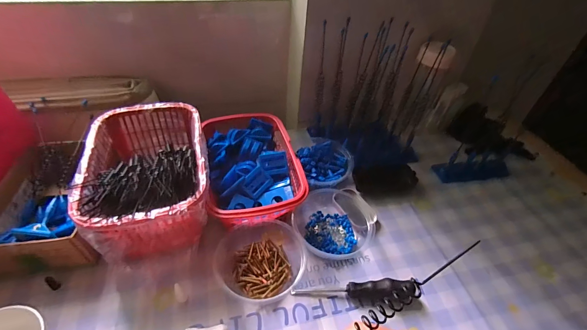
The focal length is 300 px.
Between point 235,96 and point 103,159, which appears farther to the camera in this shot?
point 235,96

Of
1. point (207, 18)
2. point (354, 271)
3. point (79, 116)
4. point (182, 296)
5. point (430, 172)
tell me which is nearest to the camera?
point (182, 296)

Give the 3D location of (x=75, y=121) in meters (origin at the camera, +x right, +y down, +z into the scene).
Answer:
(-0.348, -0.069, 0.476)

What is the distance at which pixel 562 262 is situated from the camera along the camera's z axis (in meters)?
0.44

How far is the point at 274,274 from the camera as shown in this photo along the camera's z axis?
0.40m

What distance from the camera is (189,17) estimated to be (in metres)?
0.76

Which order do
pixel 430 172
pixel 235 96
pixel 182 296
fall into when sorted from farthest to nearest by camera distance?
1. pixel 235 96
2. pixel 430 172
3. pixel 182 296

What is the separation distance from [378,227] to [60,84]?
594 mm

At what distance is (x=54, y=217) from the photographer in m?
0.39

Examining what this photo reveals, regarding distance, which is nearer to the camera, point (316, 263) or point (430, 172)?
point (316, 263)

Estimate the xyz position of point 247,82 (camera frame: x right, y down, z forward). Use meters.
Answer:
(-0.134, -0.241, 0.871)

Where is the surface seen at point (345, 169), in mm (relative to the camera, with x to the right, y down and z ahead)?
(90, 7, 519)

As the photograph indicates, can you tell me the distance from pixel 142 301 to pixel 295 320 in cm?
19.3

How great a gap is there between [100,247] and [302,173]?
27.4cm

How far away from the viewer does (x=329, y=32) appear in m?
0.50

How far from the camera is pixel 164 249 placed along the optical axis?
400mm

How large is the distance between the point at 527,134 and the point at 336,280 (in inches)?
21.03

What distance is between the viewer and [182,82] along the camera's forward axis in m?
0.81

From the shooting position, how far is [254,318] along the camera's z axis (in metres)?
0.37

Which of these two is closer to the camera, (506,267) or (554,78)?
(506,267)

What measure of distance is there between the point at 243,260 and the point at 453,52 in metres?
0.52

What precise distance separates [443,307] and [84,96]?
0.63m

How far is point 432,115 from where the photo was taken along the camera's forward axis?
625 mm
